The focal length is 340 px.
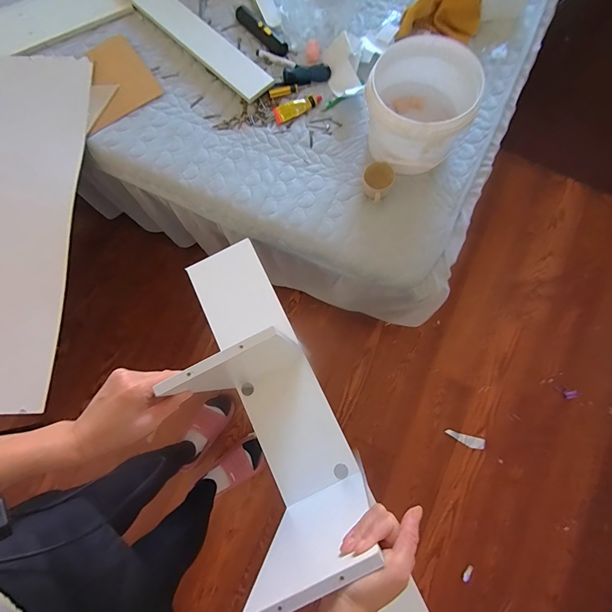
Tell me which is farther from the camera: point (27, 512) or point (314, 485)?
point (314, 485)

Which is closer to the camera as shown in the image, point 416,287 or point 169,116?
point 416,287

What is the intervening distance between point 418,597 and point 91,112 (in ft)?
3.691

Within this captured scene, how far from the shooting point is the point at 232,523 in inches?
39.91

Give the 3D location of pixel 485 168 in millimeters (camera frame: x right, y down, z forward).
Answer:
(380, -290, 725)

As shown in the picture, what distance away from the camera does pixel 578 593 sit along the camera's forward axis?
97.3 cm

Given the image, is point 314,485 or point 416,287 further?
point 416,287

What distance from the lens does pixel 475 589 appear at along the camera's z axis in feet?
3.177

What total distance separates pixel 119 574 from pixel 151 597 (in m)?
0.056

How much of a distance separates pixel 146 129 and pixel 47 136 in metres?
0.201

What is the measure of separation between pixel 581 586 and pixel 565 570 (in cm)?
5.0

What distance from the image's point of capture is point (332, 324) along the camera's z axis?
1.101 metres

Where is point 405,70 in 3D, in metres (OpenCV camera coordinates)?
(0.191, -0.451, 0.657)

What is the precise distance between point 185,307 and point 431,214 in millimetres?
801

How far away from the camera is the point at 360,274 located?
717 mm

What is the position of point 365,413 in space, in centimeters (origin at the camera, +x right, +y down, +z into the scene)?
(18.6, 33.4, 106.8)

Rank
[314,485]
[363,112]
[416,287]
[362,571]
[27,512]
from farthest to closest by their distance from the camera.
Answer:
[363,112], [416,287], [314,485], [27,512], [362,571]

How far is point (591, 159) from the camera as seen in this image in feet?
3.883

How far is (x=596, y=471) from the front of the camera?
1.015m

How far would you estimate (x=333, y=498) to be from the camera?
1.904 ft

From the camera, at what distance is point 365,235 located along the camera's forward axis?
70.1 centimetres

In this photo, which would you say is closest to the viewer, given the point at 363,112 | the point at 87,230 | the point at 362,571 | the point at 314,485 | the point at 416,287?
the point at 362,571

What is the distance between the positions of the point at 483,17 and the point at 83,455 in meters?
1.104
